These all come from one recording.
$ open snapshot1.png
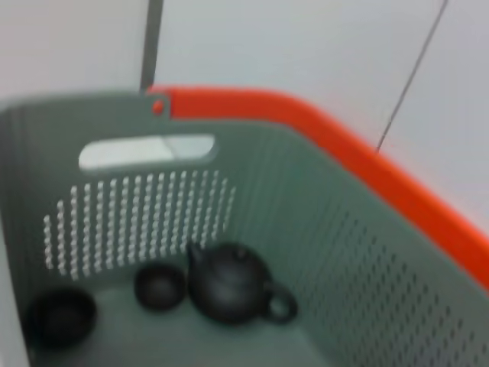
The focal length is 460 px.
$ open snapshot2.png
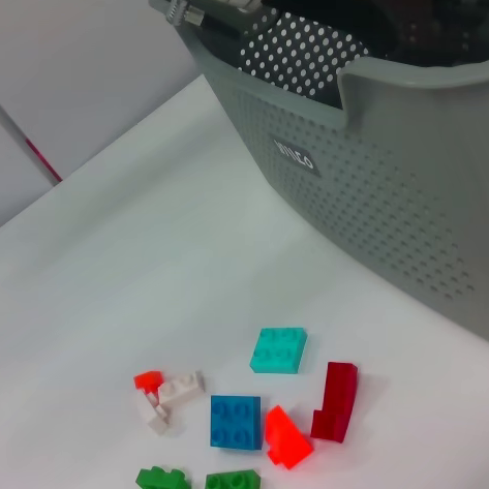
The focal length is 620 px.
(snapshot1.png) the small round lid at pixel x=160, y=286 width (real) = 4.6 cm.
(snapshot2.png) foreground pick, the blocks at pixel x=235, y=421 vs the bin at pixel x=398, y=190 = The bin.
